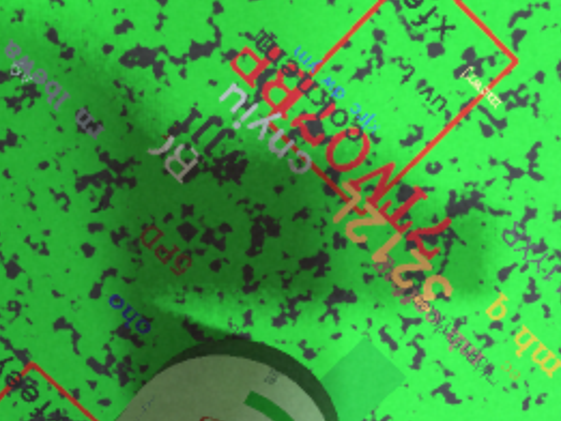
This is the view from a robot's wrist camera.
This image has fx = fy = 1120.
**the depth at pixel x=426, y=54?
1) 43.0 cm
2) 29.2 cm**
2) 29.2 cm

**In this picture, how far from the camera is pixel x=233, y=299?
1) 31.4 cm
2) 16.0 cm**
1) 31.4 cm

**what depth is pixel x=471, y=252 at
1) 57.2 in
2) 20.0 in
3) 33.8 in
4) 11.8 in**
4) 11.8 in

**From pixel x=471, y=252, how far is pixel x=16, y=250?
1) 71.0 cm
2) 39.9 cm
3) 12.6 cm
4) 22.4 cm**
3) 12.6 cm

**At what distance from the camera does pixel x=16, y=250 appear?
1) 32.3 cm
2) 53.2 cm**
1) 32.3 cm

